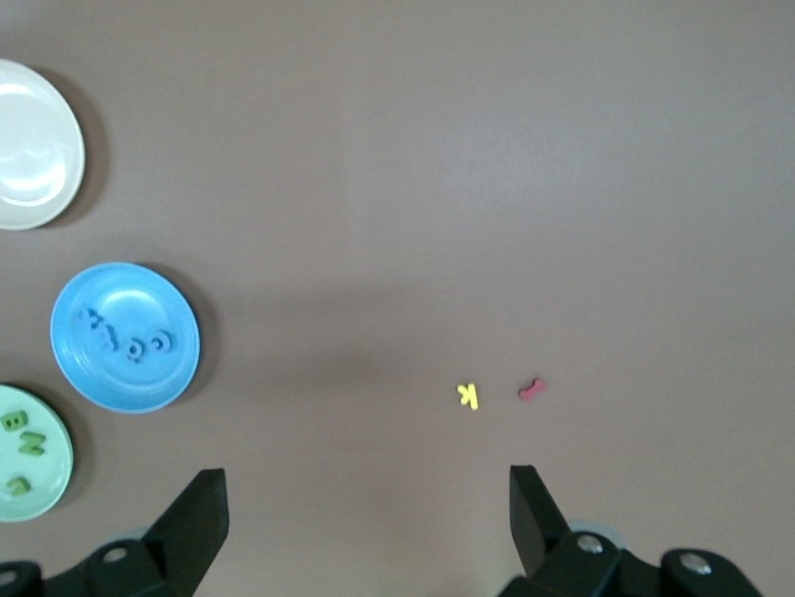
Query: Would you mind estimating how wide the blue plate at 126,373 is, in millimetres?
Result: 197 millimetres
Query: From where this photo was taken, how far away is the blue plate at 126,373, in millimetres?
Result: 642 millimetres
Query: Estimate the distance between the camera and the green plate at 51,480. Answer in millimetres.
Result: 672 millimetres
